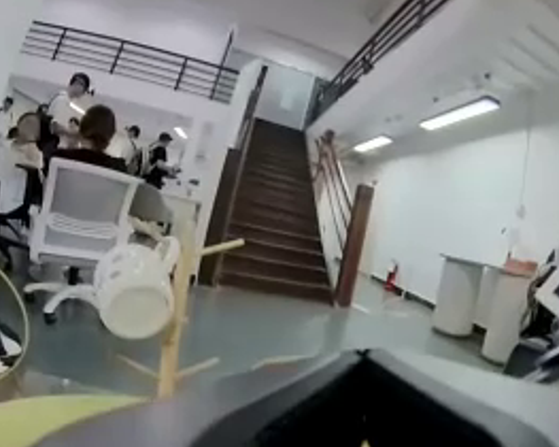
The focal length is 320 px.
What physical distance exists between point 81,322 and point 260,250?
81.71 inches

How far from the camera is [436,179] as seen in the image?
3850 millimetres

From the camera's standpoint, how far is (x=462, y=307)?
2599 millimetres

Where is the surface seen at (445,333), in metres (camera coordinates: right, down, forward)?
(1.490, 1.051, 2.634)

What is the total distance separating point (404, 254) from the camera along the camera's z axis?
14.150ft

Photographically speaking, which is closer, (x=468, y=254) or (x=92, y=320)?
(x=92, y=320)

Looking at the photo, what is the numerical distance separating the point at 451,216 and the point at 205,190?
9.142ft

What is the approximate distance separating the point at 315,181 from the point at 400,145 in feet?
5.094

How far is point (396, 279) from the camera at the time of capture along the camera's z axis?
4.431 m

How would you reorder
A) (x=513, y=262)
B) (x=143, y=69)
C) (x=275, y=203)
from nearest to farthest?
(x=513, y=262) < (x=275, y=203) < (x=143, y=69)

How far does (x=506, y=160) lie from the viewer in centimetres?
271.3

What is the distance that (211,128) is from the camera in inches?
259.58

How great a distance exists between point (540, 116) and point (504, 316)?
6.414 feet

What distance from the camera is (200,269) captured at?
9.534 feet

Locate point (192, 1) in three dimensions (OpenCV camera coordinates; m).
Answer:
(-2.175, -4.931, 6.392)

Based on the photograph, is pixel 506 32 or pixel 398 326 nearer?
pixel 506 32

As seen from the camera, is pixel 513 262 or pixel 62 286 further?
pixel 513 262

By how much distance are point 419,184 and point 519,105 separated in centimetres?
183.7

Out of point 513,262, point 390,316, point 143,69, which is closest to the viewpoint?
point 513,262

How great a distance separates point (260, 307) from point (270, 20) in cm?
613.8

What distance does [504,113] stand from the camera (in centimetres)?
278.7

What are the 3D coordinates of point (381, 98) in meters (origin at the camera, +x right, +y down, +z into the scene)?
(1.166, -1.475, 3.458)

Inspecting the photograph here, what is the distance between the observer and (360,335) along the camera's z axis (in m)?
2.366
